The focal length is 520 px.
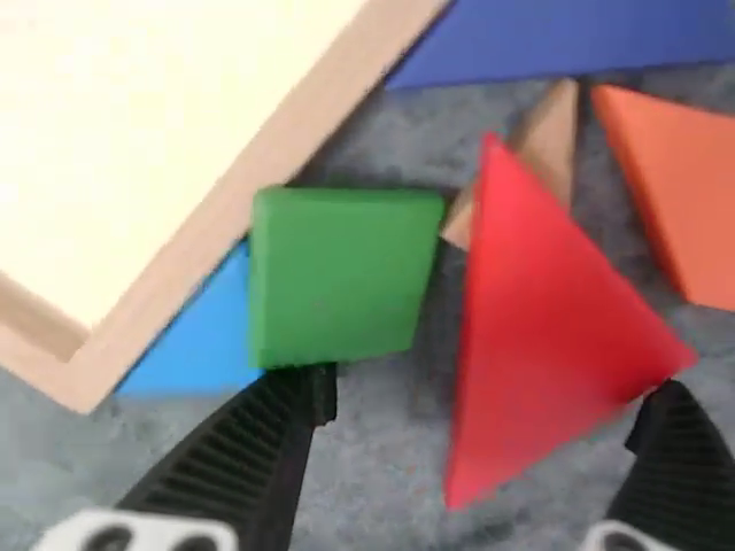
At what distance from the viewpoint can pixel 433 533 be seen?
0.14 meters

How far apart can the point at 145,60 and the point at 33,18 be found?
2.0 centimetres

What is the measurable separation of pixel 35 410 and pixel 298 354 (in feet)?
0.23

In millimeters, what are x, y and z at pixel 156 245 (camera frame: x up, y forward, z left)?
(5, 108, 42)

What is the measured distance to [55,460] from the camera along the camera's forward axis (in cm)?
13.2

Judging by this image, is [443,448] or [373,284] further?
[443,448]

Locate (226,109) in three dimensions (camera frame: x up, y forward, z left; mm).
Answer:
(30, 98, 25)

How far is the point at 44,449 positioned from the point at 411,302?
99 millimetres

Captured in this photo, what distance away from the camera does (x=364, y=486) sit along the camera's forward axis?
0.454 ft

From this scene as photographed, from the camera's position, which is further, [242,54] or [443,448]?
[443,448]

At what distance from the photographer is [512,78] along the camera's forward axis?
0.308ft

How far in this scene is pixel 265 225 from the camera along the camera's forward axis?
0.09 m

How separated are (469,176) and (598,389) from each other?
5.3 cm

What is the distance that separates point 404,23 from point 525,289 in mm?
54

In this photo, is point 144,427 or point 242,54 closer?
point 242,54

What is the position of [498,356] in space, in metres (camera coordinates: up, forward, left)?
(-0.018, 0.109, -0.029)

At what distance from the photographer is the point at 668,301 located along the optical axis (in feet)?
0.40

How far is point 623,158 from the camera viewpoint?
10.4 cm

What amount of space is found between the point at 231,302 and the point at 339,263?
26 millimetres

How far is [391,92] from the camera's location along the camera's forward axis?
0.334ft

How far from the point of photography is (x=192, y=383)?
11.6 centimetres
